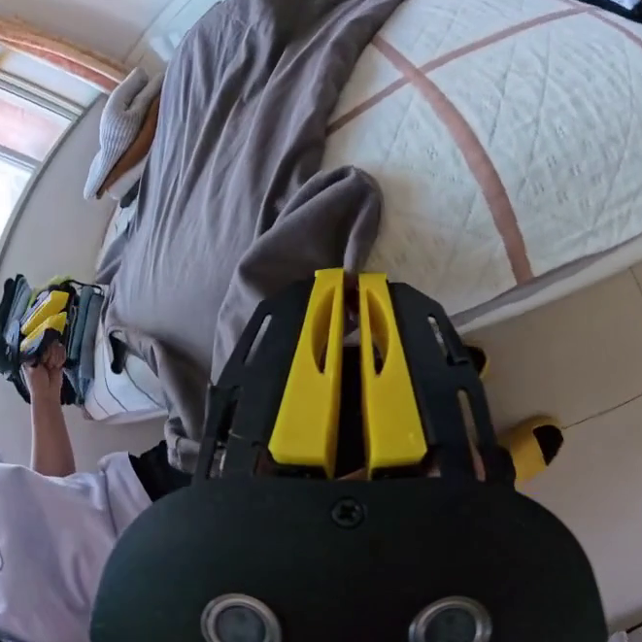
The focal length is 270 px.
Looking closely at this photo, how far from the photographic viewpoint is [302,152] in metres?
0.179

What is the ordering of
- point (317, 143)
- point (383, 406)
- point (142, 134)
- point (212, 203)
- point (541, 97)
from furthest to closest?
1. point (142, 134)
2. point (212, 203)
3. point (317, 143)
4. point (541, 97)
5. point (383, 406)

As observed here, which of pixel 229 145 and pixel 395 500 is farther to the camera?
pixel 229 145

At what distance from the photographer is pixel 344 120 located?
17.2 centimetres

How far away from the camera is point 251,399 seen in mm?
74

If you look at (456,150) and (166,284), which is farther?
(166,284)

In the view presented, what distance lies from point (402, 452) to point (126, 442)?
4.474 feet

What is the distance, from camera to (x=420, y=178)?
14.1 centimetres

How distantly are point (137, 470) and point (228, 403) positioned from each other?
404 millimetres

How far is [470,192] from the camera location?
130mm

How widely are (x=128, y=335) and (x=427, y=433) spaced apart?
0.350 meters

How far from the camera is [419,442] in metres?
0.061

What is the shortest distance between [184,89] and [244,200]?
1.216 ft

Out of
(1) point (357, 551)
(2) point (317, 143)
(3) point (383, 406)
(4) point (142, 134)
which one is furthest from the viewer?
(4) point (142, 134)

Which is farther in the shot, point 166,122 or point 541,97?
point 166,122

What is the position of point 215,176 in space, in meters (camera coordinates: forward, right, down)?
(0.260, -0.118, -0.153)

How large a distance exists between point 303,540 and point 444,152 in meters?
0.181

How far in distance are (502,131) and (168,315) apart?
13.22 inches

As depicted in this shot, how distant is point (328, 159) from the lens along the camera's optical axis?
177mm

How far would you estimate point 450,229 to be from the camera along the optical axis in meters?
0.145

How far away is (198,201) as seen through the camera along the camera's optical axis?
0.276 meters

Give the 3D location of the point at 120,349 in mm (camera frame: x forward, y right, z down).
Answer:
(376, -323, 47)

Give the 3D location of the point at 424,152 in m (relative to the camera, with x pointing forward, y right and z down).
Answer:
(0.136, 0.060, -0.101)
